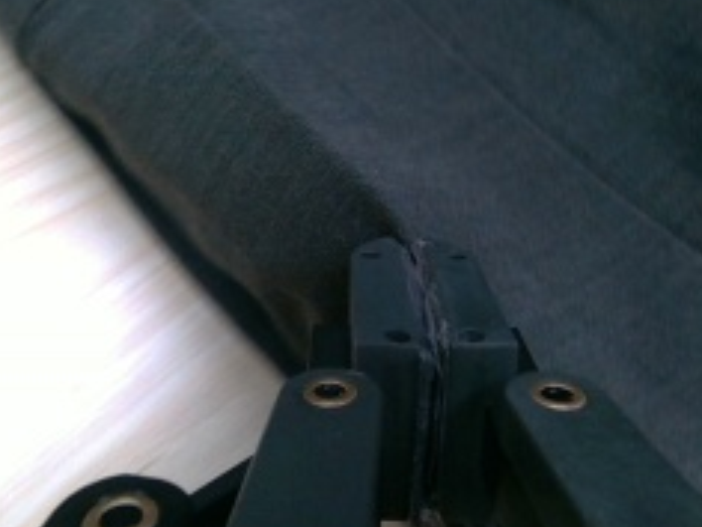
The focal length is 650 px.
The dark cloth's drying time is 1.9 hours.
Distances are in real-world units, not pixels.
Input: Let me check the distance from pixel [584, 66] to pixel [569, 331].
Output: 9.3 cm.
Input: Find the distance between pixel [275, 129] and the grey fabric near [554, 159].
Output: 8.5 cm.
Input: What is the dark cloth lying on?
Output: A pale, wood-like surface
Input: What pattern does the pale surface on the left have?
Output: Streaky, wood-like grain
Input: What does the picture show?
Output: A dark gripper with its jaws closed is up against dark grey cloth on a pale, wood-like surface.
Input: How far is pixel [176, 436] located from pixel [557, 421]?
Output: 10.8 cm.
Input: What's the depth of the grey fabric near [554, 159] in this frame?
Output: 19.1 cm.
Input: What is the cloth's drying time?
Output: 1.9 hours
